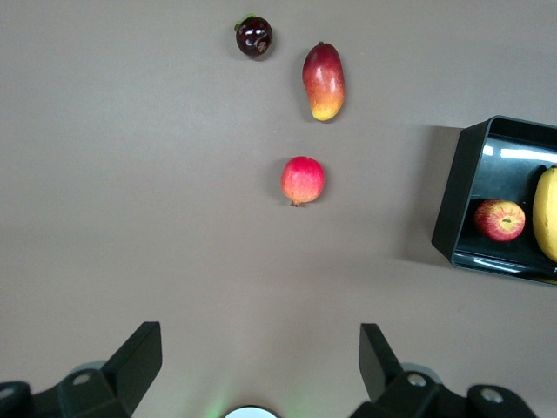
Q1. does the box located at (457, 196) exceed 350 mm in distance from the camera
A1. yes

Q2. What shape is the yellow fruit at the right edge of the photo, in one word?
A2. Curved

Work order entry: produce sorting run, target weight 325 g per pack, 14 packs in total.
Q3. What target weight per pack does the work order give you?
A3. 325 g

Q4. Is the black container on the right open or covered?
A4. The black container is open at the top.

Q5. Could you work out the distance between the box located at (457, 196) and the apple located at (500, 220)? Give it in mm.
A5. 82 mm

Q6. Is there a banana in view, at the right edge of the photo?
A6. Yes, there is.

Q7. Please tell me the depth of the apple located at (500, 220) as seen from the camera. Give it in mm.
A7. 559 mm

